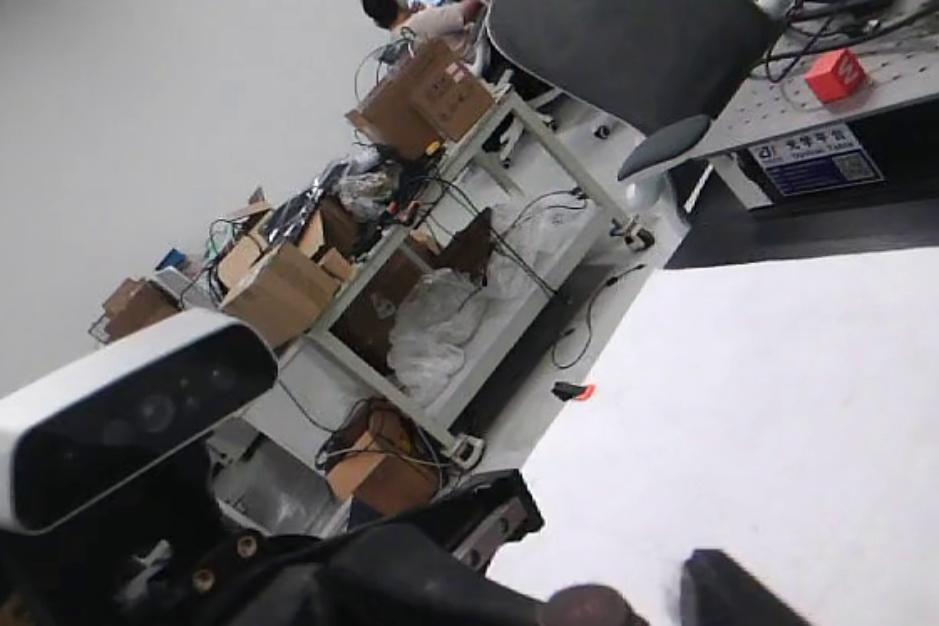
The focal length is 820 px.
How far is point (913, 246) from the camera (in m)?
0.596
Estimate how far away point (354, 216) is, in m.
2.225
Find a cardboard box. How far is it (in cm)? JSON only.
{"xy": [283, 293], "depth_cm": 213.6}
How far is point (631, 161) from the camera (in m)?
1.255
